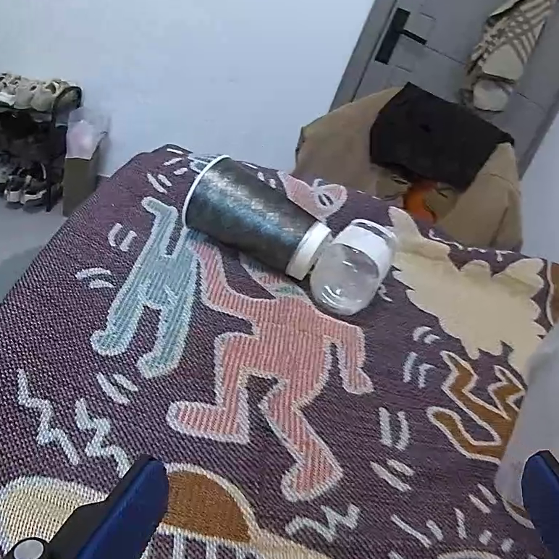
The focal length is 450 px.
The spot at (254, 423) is 0.000 meters above the table.
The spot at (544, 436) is 0.052 meters above the table.
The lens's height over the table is 0.252 meters.
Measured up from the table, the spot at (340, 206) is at 0.026 meters.
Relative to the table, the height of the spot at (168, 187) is 0.017 meters.
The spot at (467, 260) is 0.022 meters above the table.
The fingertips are 0.148 meters off the table.
